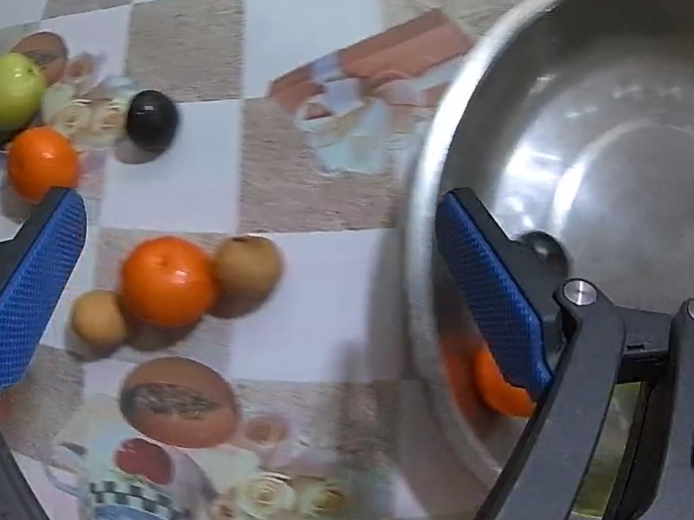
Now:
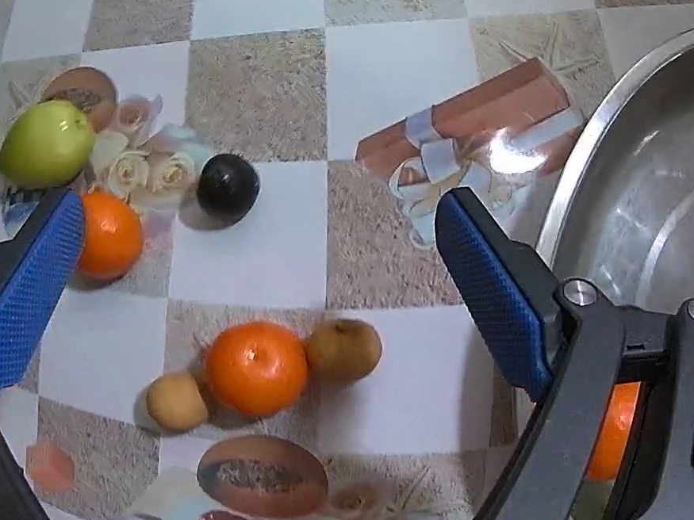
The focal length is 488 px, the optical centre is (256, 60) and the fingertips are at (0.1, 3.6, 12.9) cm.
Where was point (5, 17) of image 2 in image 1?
out of view
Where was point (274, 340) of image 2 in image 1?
[185, 254]
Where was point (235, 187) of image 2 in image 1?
[159, 120]
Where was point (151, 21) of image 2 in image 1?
out of view
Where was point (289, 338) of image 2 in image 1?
[198, 253]
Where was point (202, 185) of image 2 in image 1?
[130, 119]
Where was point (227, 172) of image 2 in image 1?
[150, 105]
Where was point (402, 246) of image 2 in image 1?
[307, 173]
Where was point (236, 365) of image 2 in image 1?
[149, 277]
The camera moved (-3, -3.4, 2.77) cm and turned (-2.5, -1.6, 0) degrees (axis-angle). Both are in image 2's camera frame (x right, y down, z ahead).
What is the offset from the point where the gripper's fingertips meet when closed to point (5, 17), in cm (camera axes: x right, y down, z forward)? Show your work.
Match in image 1: out of view, so can't triangulate
Depth ~ 29.4 cm
Right of the camera ~ -16.7 cm
Down from the camera ~ -2.9 cm
From the fingertips = (right, down, depth) - fingertips = (-16.7, -2.9, 29.4) - (0.1, 3.6, 12.9) = (-16.8, -6.5, 16.5) cm
Between the fingers? no
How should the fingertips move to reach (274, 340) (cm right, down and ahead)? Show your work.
Match in image 1: (185, 254)
Lens distortion: too large to triangulate
Depth ~ 15.0 cm
Right of the camera ~ 0.6 cm
Down from the camera ~ 9.8 cm
From the fingertips = (right, down, depth) - fingertips = (0.6, 9.8, 15.0) - (0.1, 3.6, 12.9) = (0.5, 6.2, 2.1) cm
Between the fingers? no
